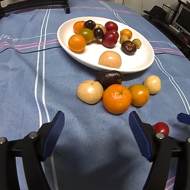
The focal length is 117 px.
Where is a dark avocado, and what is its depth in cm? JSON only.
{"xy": [109, 77], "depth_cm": 18.4}
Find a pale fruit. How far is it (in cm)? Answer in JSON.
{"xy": [89, 91], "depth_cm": 17.2}
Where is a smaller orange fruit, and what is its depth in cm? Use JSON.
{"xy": [139, 95], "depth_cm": 18.1}
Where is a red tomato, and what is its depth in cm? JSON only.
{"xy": [162, 127], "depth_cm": 15.2}
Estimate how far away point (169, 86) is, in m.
0.248
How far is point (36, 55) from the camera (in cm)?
23.6
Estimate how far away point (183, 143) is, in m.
0.061
